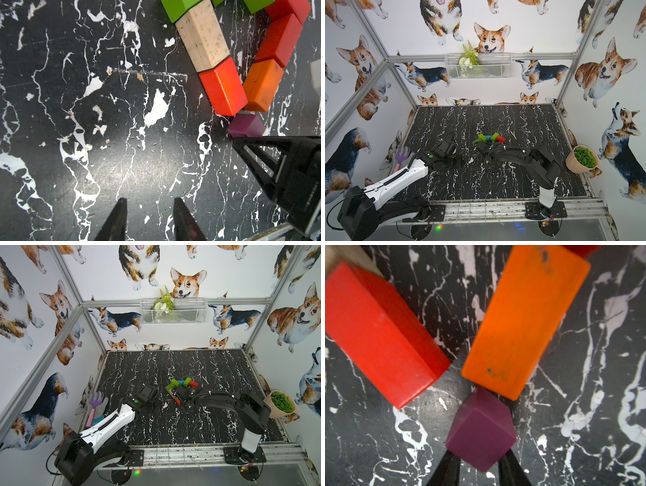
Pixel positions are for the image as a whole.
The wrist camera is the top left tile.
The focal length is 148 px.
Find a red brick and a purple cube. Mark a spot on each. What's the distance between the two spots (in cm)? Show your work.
Red brick: at (222, 87), depth: about 16.9 cm
Purple cube: at (245, 125), depth: about 19.5 cm
Gap across the image: about 6.0 cm
Depth gap = 19.5 - 16.9 = 2.6 cm
Total distance = sqrt(gap across the image^2 + depth gap^2) = sqrt(6.0^2 + 2.6^2) = 6.5 cm
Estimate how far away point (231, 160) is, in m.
0.227
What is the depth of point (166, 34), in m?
0.169
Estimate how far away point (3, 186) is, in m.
0.133
